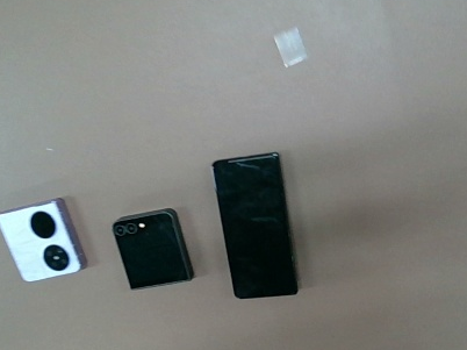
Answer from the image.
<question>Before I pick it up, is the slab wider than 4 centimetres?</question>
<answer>yes</answer>
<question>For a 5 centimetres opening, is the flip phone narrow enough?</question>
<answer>no</answer>
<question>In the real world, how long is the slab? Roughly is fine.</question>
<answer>End to end, the slab spans about 15 centimetres.</answer>
